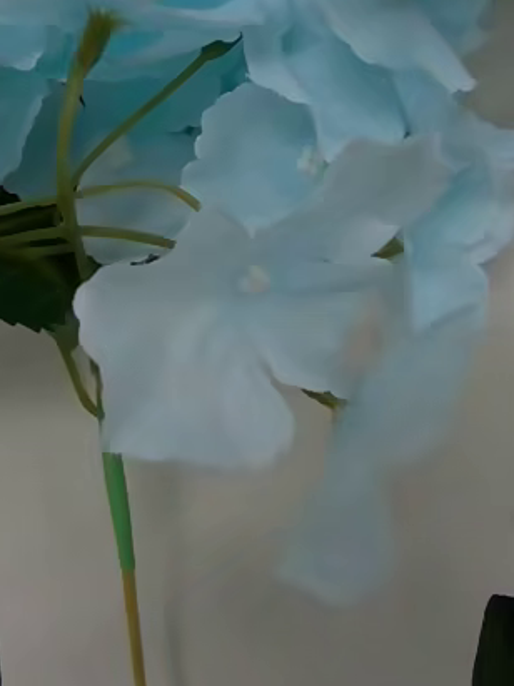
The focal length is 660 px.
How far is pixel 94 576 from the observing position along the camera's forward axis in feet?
0.62

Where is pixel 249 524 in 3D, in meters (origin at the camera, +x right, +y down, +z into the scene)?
(-0.002, 0.052, 0.192)

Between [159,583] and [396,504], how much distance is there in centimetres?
7.2

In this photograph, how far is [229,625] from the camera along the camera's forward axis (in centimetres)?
19.8

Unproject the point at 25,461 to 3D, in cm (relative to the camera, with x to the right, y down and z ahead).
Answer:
(-6.3, 3.2, 18.0)

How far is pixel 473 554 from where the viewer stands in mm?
204

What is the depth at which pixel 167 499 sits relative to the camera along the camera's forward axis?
188mm

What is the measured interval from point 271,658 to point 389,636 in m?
0.04

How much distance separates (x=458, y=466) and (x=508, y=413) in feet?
0.07

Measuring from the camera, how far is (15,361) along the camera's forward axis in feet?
0.57

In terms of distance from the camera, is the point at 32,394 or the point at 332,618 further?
the point at 332,618

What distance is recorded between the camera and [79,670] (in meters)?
0.19

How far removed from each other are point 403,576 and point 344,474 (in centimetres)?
3.8

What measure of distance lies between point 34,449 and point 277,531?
73mm

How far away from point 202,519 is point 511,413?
9.5cm

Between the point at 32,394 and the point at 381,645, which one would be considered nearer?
the point at 32,394

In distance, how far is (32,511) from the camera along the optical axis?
7.21 inches

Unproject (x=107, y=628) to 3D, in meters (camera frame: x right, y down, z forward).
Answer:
(-0.043, 0.082, 0.193)

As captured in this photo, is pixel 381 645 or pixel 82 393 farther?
pixel 381 645

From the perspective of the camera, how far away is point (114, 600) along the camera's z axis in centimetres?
19.1

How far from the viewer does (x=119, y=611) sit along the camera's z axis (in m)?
0.19
